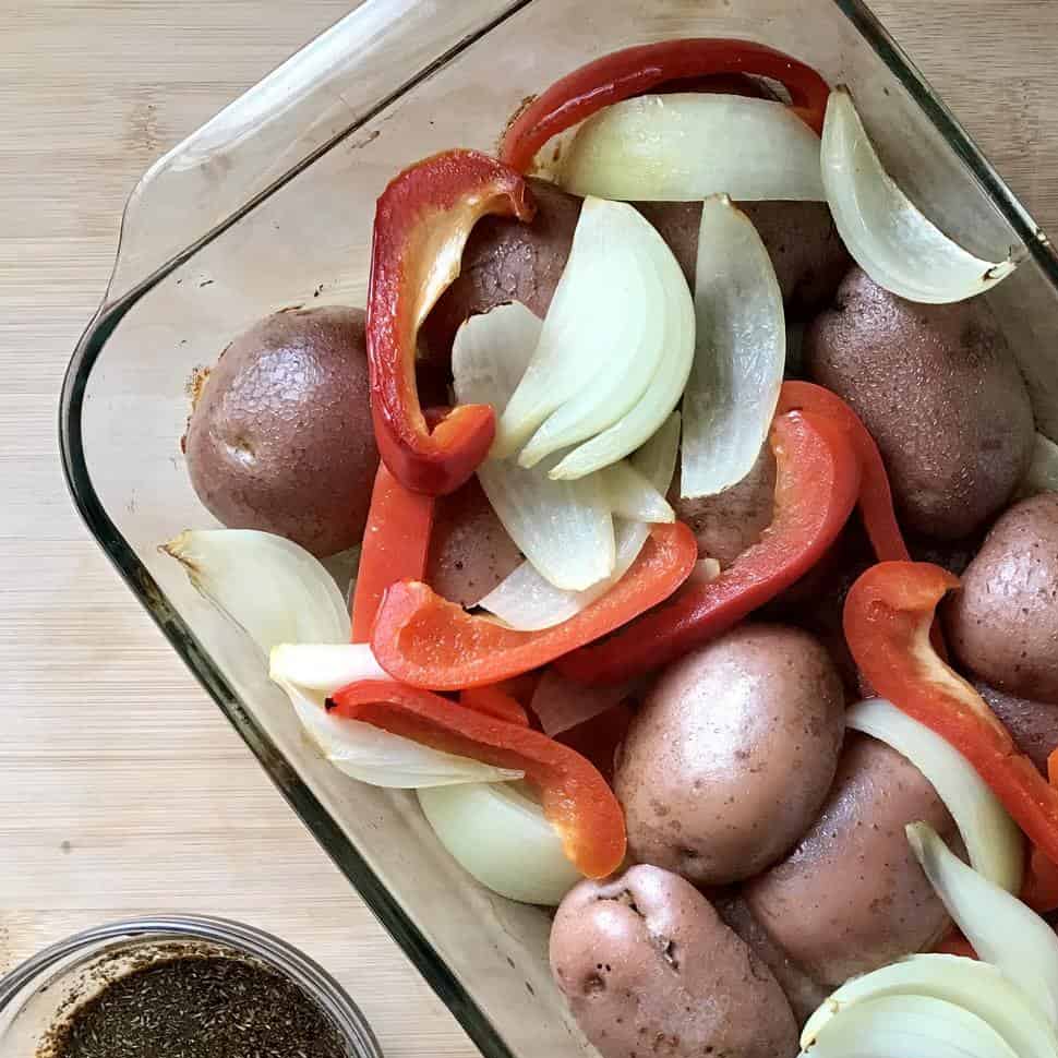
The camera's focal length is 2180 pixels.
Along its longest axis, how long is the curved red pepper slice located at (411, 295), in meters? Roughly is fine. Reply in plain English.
close to 0.08 meters
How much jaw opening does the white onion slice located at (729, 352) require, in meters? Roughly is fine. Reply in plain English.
About 0.02 meters across.
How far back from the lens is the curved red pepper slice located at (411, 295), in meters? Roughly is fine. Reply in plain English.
Roughly 0.52 meters.
